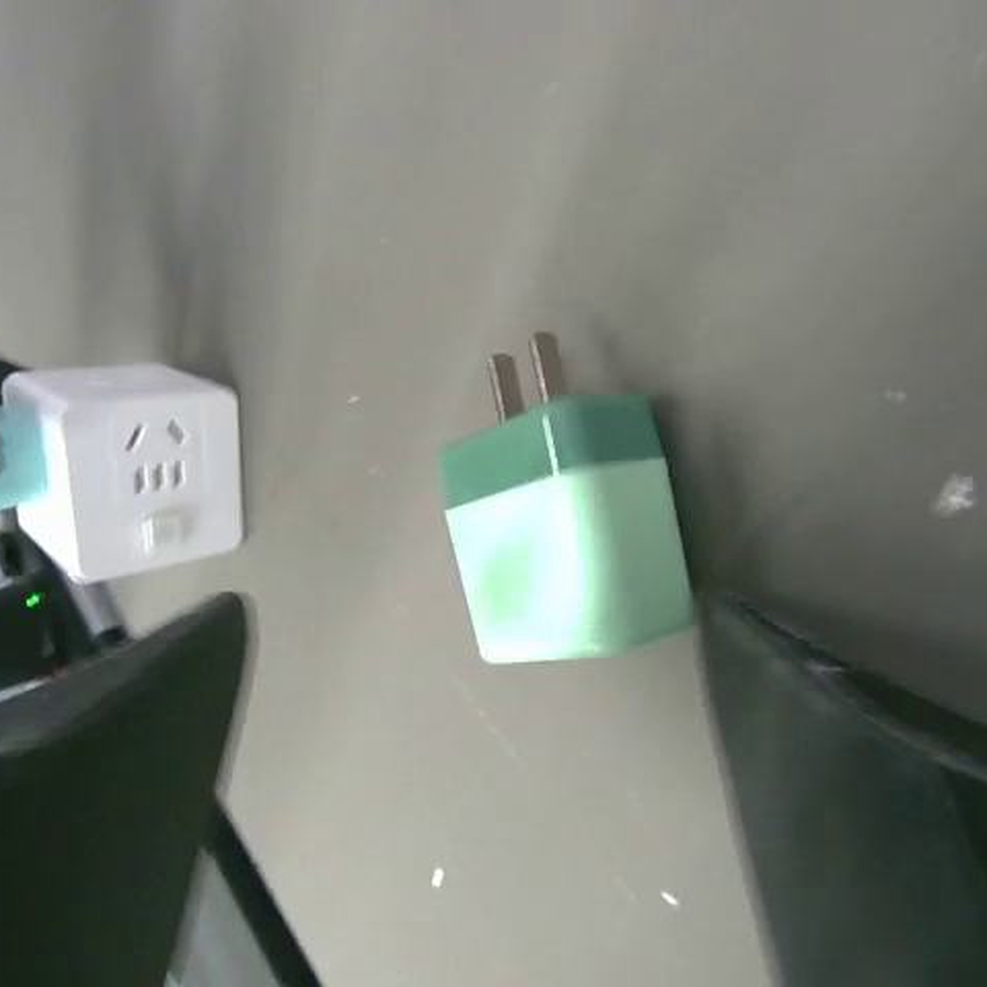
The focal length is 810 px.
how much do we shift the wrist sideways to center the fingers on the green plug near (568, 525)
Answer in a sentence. To be in line with the green plug near (568, 525), the fingertips should slide 0.016 metres right.
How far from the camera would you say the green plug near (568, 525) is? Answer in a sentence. The depth of the green plug near (568, 525) is 0.140 metres.
